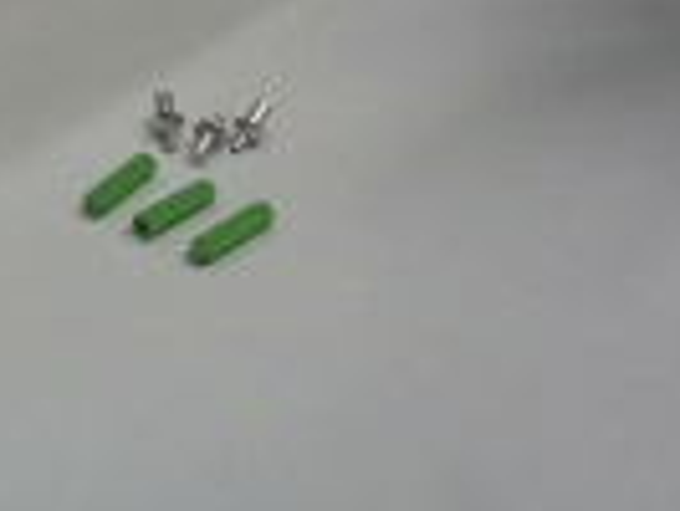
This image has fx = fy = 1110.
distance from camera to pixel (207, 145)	0.29 m
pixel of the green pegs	(176, 212)
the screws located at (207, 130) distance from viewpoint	0.30 m
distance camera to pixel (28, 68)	0.32 m
